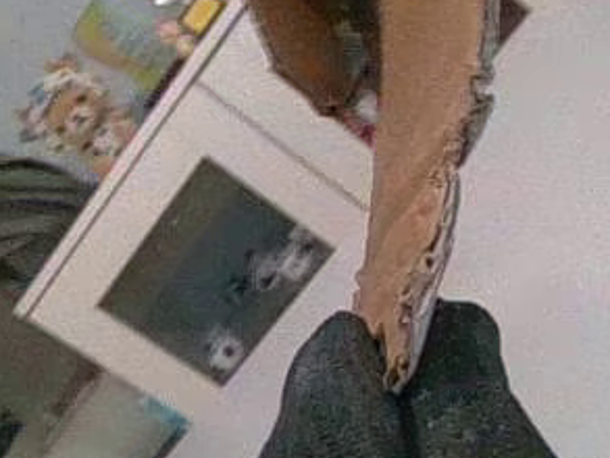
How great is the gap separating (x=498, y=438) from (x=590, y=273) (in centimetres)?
27.4

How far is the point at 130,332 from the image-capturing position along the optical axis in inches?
41.74

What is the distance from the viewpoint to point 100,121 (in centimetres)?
125.7

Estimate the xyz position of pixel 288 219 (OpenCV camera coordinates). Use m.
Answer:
(-0.021, -0.011, 1.063)

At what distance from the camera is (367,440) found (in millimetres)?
69

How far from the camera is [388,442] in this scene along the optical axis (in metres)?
0.069

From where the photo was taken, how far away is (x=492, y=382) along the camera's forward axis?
75mm

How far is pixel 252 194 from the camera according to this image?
3.448 ft

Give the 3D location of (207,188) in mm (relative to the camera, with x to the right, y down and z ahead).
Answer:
(-120, -49, 1044)

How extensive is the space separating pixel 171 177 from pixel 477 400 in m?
0.967

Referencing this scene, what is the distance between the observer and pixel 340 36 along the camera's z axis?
6.39 inches

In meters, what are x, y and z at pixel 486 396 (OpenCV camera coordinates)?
(0.016, 0.015, 0.073)

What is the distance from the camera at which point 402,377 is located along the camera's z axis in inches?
3.07

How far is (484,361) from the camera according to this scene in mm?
78
